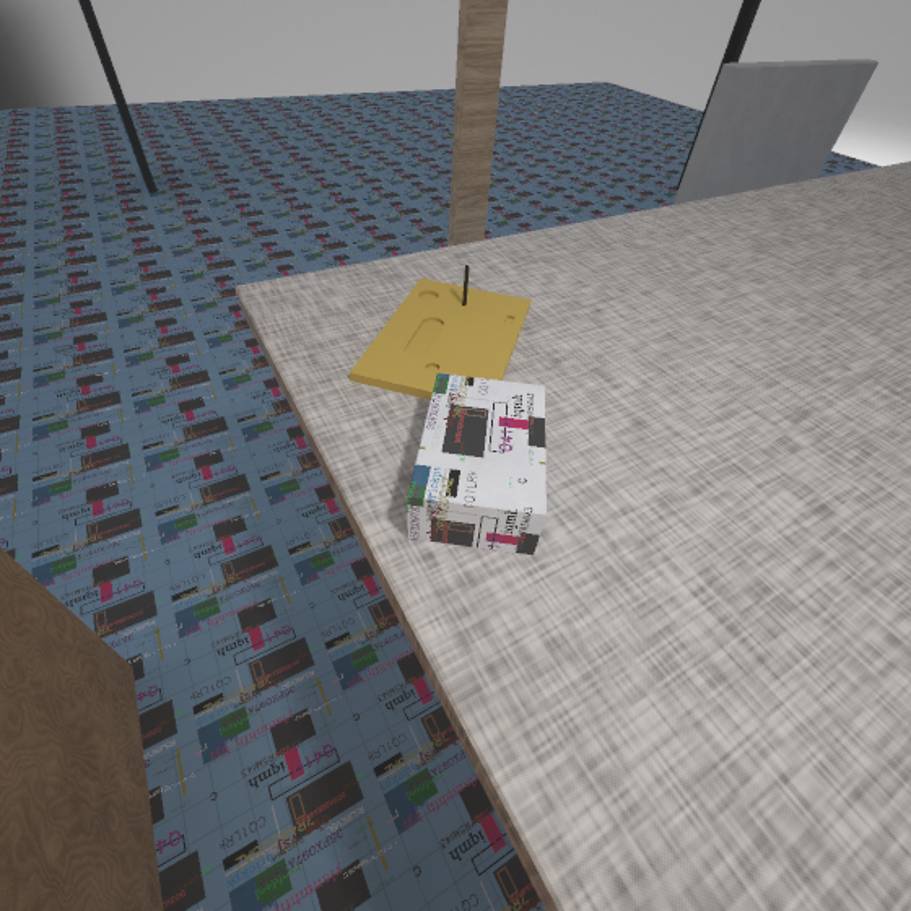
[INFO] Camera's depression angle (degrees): 46 deg
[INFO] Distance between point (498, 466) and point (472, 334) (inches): 8 inches
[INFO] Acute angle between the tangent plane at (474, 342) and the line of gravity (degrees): 90 deg
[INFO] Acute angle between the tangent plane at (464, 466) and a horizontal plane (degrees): 0 deg
